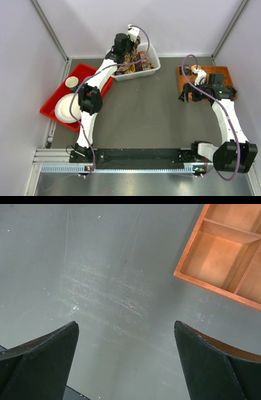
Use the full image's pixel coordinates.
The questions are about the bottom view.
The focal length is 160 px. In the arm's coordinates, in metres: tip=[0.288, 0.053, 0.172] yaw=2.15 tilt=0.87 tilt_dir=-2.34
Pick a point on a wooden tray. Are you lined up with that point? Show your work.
Wooden tray: pixel (229, 257)
Spot straight below the gripper: (148, 311)
Error right in the image: about 0.132 m
Error up in the image: about 0.093 m
Image right, in the arm's axes = (cos(yaw), sin(yaw)) = (cos(2.15), sin(2.15)) = (-0.547, 0.837)
Image up, in the arm's axes = (-sin(yaw), cos(yaw)) = (-0.837, -0.547)
Move = error right * image right + error up * image up = 0.132 * (-0.547, 0.837) + 0.093 * (-0.837, -0.547) = (-0.150, 0.060) m
Goal = tip + move = (0.288, 0.053) + (-0.150, 0.060) = (0.138, 0.113) m
Length of the move = sqrt((-0.150)^2 + 0.060^2) = 0.162 m
Lined up (within 0.02 m)? 0.162 >= 0.02, so no
